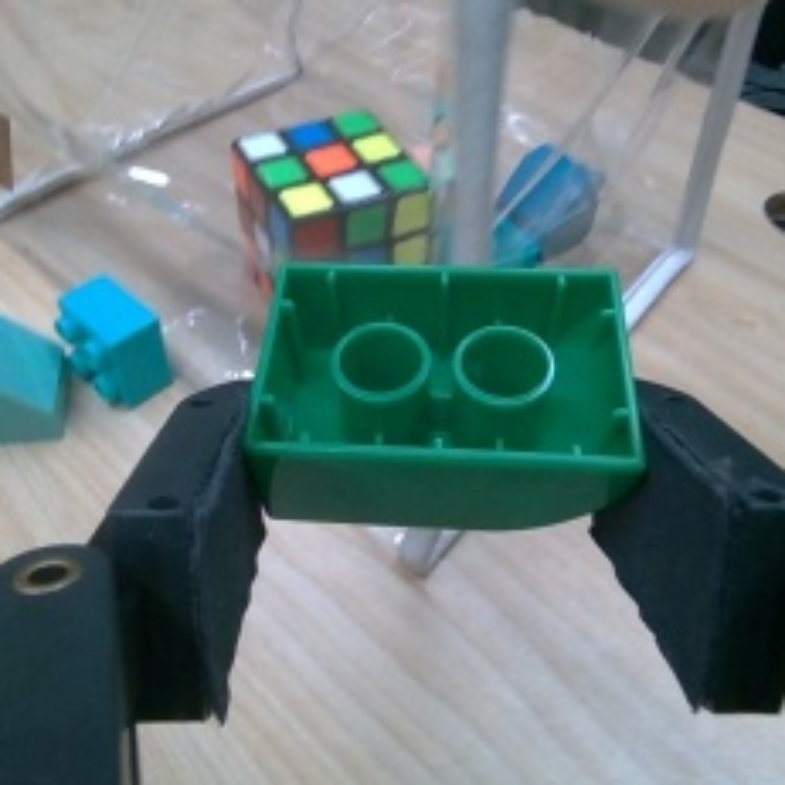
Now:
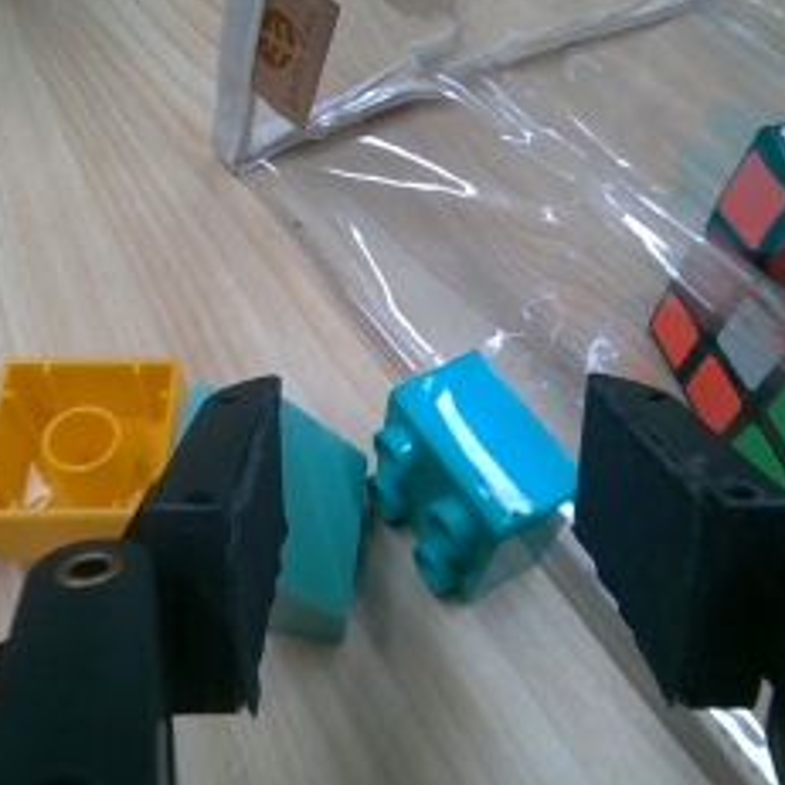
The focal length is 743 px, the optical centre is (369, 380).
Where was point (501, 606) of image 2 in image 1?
[149, 406]
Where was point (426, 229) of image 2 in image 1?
[109, 238]
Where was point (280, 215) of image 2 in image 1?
[14, 247]
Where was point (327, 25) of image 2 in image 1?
[5, 129]
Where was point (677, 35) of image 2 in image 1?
[280, 99]
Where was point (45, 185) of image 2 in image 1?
out of view
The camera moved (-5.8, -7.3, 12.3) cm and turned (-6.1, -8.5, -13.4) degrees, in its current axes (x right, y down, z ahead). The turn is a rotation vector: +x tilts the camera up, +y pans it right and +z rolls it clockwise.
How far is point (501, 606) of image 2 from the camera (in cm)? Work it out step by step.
Match in image 1: (149, 406)
Lens distortion: small
Corrected for the turn = (149, 406) rotated by (6.1, 8.5, 13.4) degrees = (272, 290)
Parallax in y = 290 - 606 = -316 px
Pixels from centre = 290 - 380 = -90 px
Depth = (focal length * move down - pixels from centre * move ahead) / parallax = (743 * (-7.3) - (-90) * 12.3) / (-316) = (-5423.9 - (-1107)) / (-316) = -4316.9 / (-316) = 13.7 cm
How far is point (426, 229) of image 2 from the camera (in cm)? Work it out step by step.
Match in image 1: (109, 238)
Lens distortion: small
Corrected for the turn = (109, 238) rotated by (6.1, 8.5, 13.4) degrees = (269, 117)
Parallax in x = 269 - 426 = -157 px
Pixels from centre = 269 - 369 = -100 px
Depth = (focal length * move right - pixels from centre * move ahead) / parallax = (743 * (-5.8) - (-100) * 12.3) / (-157) = (-4309.4 - (-1230)) / (-157) = -3079.4 / (-157) = 19.6 cm
